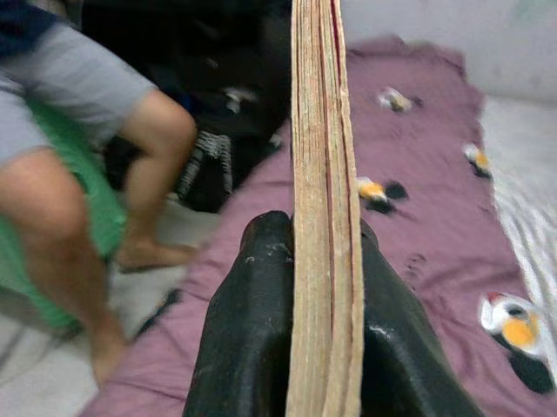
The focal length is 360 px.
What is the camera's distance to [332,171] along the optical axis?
0.231ft

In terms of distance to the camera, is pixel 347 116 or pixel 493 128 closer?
pixel 347 116

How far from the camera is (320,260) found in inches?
2.49

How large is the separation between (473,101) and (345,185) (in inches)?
45.46

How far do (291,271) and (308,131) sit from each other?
33mm

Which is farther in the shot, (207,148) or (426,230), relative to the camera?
(207,148)

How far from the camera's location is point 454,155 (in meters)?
0.812

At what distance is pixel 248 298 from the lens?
0.062 meters

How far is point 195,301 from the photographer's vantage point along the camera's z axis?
489mm

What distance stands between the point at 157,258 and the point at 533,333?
886 mm

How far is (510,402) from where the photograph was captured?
385 millimetres

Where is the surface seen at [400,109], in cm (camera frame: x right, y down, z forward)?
(34.1, -28.0, 101.1)

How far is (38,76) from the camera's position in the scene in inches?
28.66

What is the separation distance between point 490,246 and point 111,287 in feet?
3.135

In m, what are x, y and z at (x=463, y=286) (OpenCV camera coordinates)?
(0.266, 0.115, 0.516)

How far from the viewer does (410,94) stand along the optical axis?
1062 mm

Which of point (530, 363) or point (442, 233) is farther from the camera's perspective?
point (442, 233)

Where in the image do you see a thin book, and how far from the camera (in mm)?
(322, 156), 76 mm
